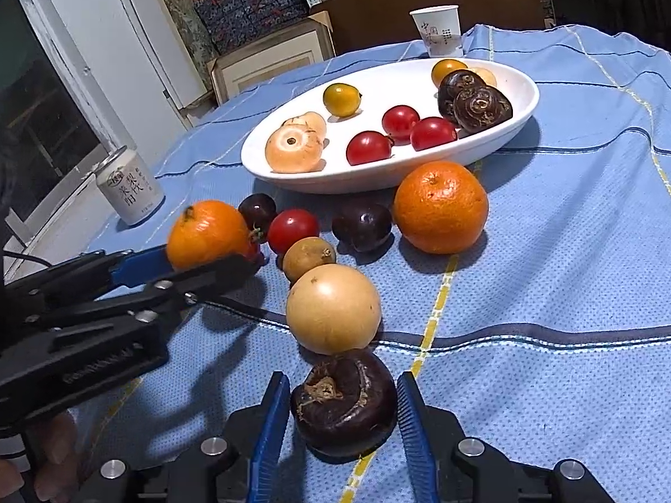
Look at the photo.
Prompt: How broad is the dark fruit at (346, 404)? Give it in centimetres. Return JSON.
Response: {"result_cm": 3.6}

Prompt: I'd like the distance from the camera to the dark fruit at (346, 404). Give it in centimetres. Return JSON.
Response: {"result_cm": 11.1}

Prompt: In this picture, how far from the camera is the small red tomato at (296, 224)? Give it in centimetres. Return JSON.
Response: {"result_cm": 19.6}

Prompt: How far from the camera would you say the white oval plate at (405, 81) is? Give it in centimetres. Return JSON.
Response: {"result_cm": 32.9}

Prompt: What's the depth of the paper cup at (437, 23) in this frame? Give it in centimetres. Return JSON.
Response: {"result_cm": 36.5}

